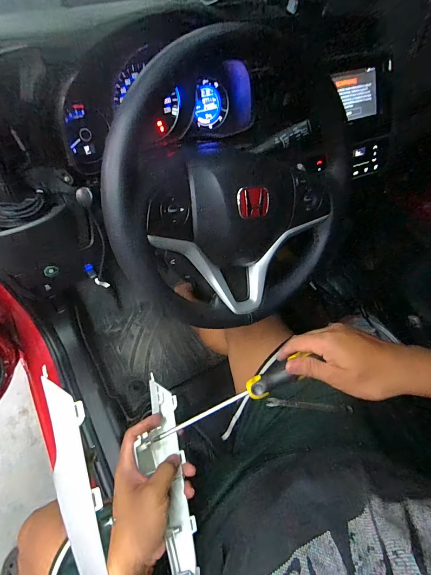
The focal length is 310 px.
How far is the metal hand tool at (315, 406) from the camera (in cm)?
50.4
